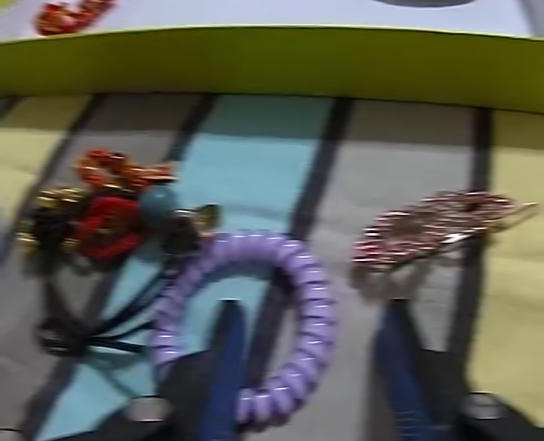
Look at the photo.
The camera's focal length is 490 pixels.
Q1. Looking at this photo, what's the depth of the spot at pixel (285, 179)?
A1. The spot at pixel (285, 179) has a depth from the camera of 157 millimetres.

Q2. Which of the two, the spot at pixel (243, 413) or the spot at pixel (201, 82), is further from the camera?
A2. Out of the spot at pixel (243, 413) and the spot at pixel (201, 82), the one further from the camera is the spot at pixel (201, 82).

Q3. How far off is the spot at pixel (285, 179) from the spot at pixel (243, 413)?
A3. The direct distance between the spot at pixel (243, 413) and the spot at pixel (285, 179) works out to 76 millimetres.

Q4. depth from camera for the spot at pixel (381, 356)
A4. The z-distance from the camera to the spot at pixel (381, 356) is 116 millimetres.

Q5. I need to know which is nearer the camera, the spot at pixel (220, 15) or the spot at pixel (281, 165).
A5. Of the spot at pixel (220, 15) and the spot at pixel (281, 165), the camera is closer to the spot at pixel (281, 165).

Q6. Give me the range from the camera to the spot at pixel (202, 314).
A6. The spot at pixel (202, 314) sits 134 millimetres from the camera.

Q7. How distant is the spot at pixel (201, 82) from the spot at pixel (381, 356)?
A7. The segment joining the spot at pixel (381, 356) and the spot at pixel (201, 82) has a length of 120 millimetres.

